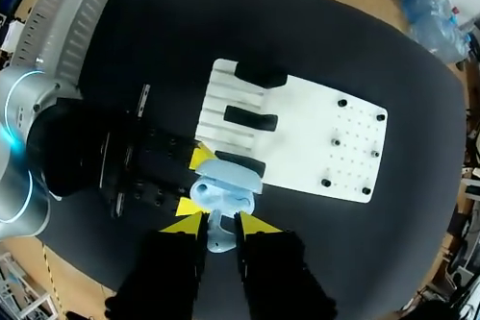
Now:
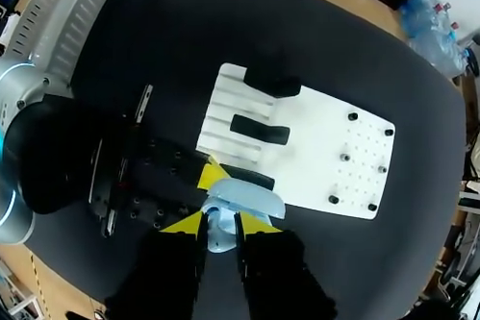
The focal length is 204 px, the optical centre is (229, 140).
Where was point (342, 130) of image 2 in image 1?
[332, 116]
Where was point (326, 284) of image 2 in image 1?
[324, 267]
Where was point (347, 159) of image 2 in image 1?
[338, 143]
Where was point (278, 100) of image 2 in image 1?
[268, 90]
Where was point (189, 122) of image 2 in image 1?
[187, 114]
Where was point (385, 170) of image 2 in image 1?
[378, 154]
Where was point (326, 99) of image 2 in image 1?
[315, 87]
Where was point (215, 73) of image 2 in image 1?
[210, 68]
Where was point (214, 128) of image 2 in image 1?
[210, 119]
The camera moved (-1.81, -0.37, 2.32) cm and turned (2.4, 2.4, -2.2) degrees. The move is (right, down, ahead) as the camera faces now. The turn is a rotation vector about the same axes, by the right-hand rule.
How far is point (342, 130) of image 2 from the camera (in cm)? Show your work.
Match in image 1: (332, 116)
Lens distortion: too large to triangulate
Estimated depth ≈ 25.5 cm
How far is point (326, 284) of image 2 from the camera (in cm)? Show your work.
Match in image 1: (324, 267)
Lens distortion: too large to triangulate
Estimated depth ≈ 24.9 cm
